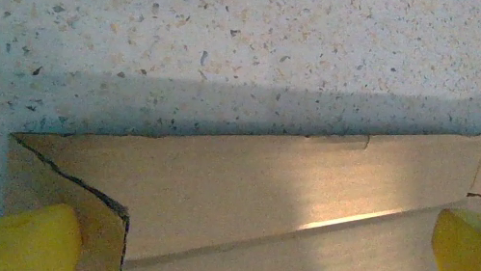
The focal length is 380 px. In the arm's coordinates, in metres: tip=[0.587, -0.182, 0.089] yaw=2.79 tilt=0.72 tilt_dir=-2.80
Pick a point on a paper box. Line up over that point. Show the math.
Paper box: at (203, 227)
Where the gripper would land: (166, 172)
Offset right in the image ≈ 0.017 m
Offset up in the image ≈ -0.027 m
Image right, in the arm's axes = (cos(yaw), sin(yaw)) = (cos(2.79), sin(2.79)) = (-0.939, 0.344)
Image up, in the arm's axes = (-sin(yaw), cos(yaw)) = (-0.344, -0.939)
Move = offset right × image right + offset up × image up = 0.017 × (-0.939, 0.344) + (-0.027) × (-0.344, -0.939) = (-0.007, 0.031) m
Goal = tip + move = (0.587, -0.182) + (-0.007, 0.031) = (0.580, -0.151) m
Distance to move = √((-0.007)² + 0.031²) = 0.032 m
Lined up already (within 0.02 m)? 0.032 ≥ 0.02, so no
